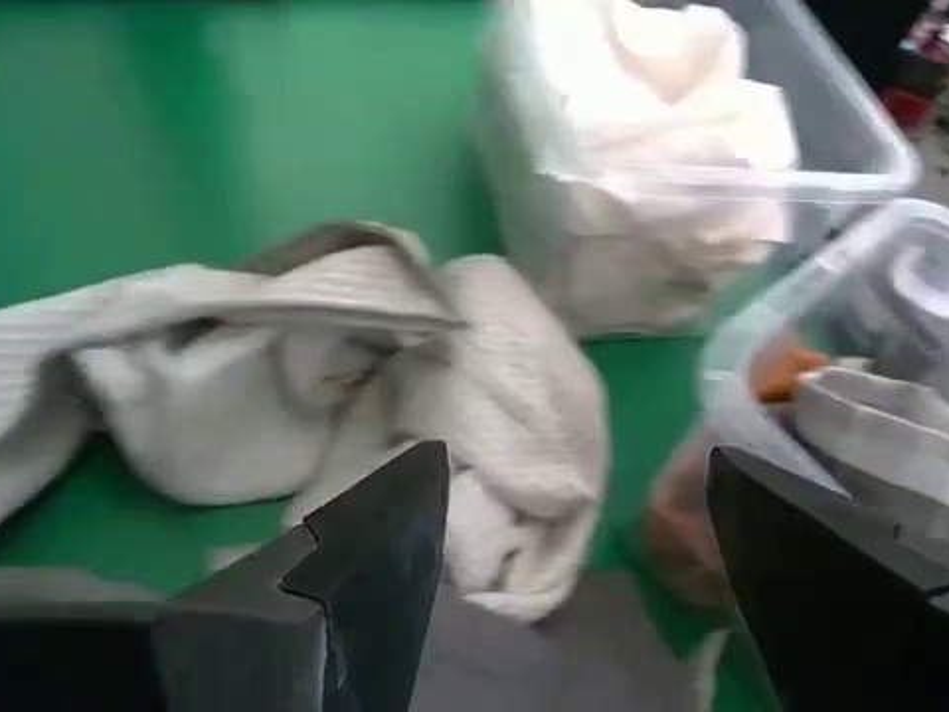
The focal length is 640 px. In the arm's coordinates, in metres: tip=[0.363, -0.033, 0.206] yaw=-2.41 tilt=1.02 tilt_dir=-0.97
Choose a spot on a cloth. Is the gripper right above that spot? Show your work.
Cloth: pixel (248, 372)
Where the gripper would land: (448, 688)
Error right in the image ≈ -0.098 m
Error up in the image ≈ 0.103 m
Image right, in the arm's axes = (cos(yaw), sin(yaw)) = (cos(-2.41), sin(-2.41)) = (-0.744, -0.668)
Image up, in the arm's axes = (-sin(yaw), cos(yaw)) = (0.668, -0.744)
Move = error right × image right + error up × image up = -0.098 × (-0.744, -0.668) + 0.103 × (0.668, -0.744) = (0.142, -0.011) m
New position = tip + move = (0.363, -0.033) + (0.142, -0.011) = (0.505, -0.044) m
Distance to move = √(0.142² + (-0.011)²) = 0.142 m
Lined up (within 0.02 m)? 0.142 ≥ 0.02, so no
